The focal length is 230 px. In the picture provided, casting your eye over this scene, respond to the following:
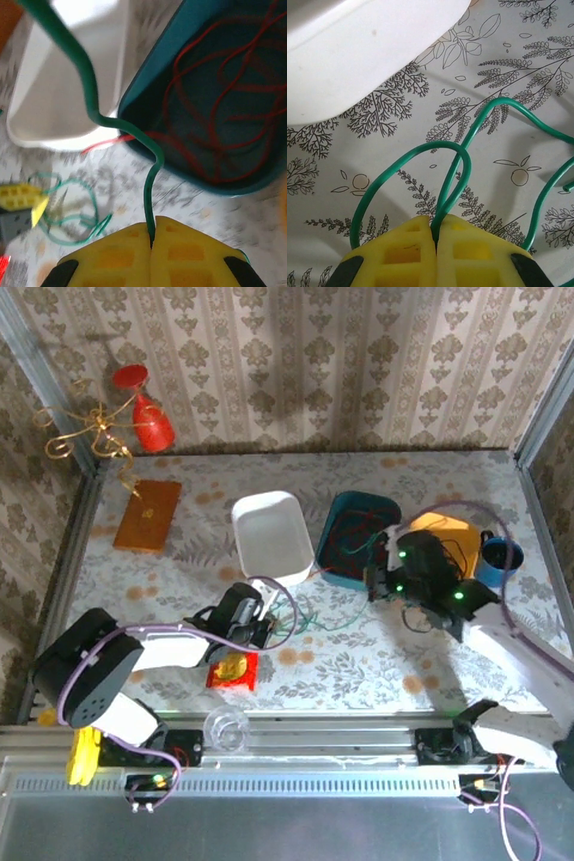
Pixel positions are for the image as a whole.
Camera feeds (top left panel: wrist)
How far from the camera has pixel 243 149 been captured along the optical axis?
0.246 metres

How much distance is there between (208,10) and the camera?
287 millimetres

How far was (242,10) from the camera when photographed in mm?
285

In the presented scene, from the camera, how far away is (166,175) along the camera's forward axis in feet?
0.888

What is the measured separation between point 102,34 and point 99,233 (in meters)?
0.306

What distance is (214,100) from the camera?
0.905 feet

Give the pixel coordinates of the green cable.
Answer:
(146, 198)

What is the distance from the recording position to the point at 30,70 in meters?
0.341

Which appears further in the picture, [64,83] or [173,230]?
[64,83]

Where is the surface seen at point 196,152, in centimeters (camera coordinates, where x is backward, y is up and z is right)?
(-26.4, -1.0, 6.0)

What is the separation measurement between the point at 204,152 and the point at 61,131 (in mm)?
209

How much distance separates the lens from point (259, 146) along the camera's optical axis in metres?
0.240

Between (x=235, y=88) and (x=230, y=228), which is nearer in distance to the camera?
(x=230, y=228)

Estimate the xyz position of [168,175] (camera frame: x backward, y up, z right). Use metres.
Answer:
(-0.270, -0.036, 0.029)

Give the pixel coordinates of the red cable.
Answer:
(126, 137)

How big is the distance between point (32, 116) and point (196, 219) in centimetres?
26.0

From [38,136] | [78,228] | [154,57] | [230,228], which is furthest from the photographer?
[38,136]

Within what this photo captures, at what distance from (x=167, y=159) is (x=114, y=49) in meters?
0.200

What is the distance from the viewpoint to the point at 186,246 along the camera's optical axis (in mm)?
71
